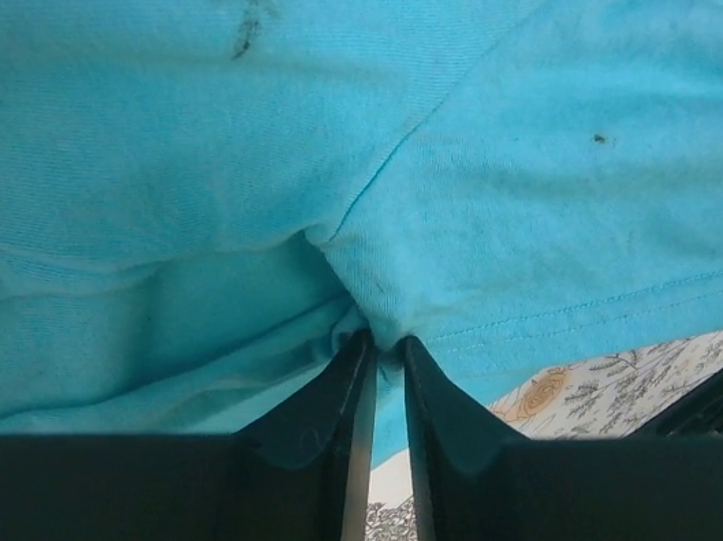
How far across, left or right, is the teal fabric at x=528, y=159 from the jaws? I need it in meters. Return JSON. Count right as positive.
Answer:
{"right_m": 0.033}
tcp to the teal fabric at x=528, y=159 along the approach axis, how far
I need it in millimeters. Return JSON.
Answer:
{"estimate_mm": 18}
